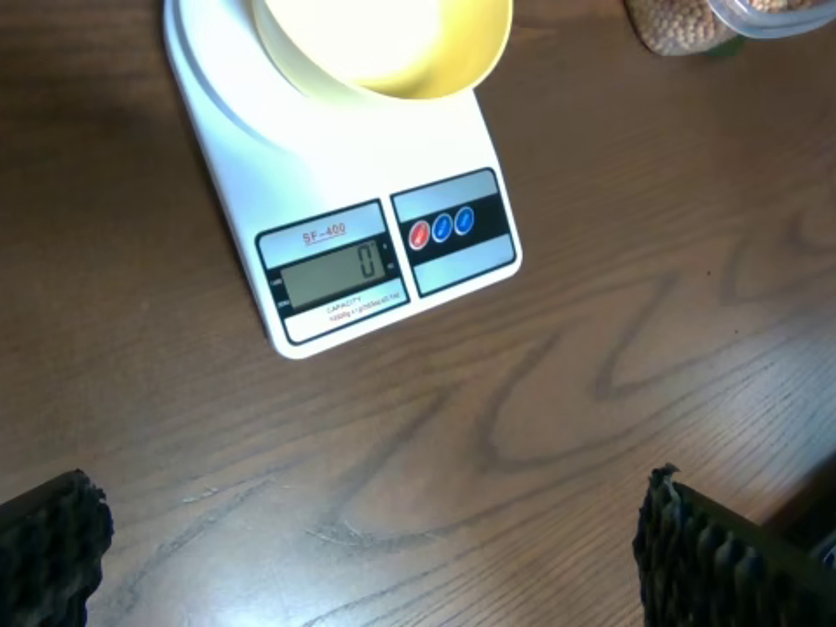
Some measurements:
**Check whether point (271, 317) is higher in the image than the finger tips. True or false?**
True

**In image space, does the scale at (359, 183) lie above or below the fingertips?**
Above

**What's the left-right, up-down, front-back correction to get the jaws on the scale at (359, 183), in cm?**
0.9 cm to the left, then 0.6 cm up, then 21.0 cm forward

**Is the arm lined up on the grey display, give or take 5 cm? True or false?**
True

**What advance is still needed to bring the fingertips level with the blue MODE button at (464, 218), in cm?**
22.8 cm

